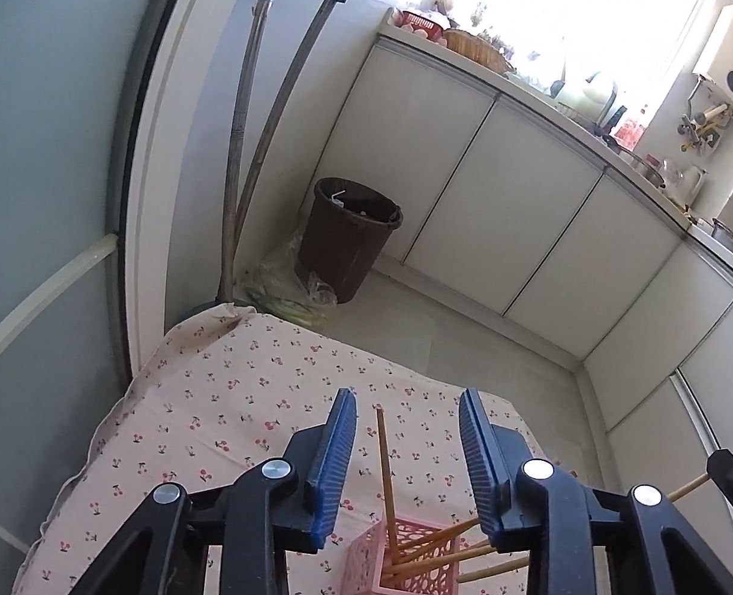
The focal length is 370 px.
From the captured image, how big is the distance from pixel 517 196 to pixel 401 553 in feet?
3.357

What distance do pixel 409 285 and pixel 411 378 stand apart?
747 millimetres

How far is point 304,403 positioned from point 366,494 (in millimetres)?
138

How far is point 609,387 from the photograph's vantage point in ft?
3.389

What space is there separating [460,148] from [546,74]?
77.6 cm

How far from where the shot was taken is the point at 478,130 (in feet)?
3.170

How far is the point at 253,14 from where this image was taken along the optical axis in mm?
354

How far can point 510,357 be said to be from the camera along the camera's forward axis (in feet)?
4.049

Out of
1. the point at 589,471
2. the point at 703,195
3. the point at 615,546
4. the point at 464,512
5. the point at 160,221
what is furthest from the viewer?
the point at 703,195

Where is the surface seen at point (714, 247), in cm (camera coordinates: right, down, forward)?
(102.8, -16.4, 72.9)

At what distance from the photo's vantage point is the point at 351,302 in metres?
1.127

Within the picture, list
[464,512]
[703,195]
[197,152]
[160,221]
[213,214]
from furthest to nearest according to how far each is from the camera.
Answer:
[703,195]
[213,214]
[197,152]
[464,512]
[160,221]

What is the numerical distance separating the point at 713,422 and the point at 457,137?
1.057 metres

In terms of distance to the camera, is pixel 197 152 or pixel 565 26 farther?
pixel 565 26

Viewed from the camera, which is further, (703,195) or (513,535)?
(703,195)

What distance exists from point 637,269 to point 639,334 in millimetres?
224

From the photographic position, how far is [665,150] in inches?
46.71

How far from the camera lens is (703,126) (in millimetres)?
1013

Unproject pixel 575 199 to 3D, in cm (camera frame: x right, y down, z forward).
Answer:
(63.6, -31.2, 98.2)

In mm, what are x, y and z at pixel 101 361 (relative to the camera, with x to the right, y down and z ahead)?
(-300, 67, 331)

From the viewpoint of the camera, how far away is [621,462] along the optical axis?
2.661 ft

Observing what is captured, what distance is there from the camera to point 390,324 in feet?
3.670
